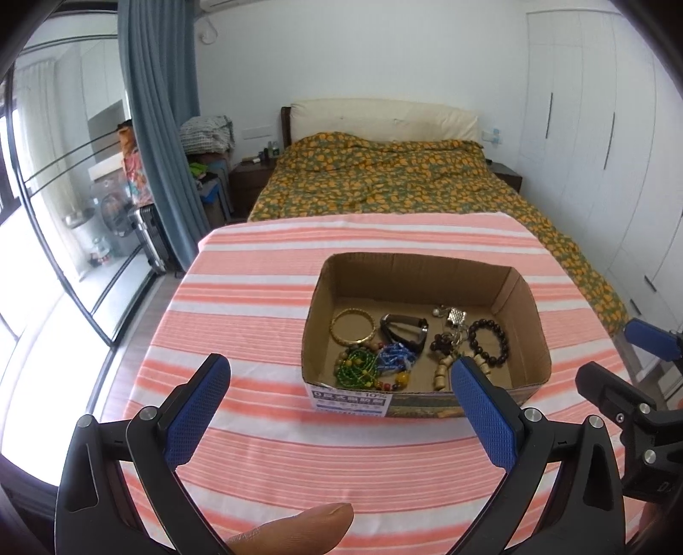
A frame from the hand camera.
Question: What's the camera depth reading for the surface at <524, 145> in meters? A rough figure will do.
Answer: 2.0 m

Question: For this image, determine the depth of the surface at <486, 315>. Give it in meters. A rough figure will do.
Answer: 0.4 m

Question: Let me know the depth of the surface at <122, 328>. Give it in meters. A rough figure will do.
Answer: 1.3 m

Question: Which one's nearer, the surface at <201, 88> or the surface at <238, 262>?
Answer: the surface at <238, 262>

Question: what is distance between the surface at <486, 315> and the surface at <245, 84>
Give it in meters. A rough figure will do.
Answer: 2.5 m

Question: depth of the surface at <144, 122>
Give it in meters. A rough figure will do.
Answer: 1.0 m

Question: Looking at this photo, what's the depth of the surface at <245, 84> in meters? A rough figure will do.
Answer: 1.7 m

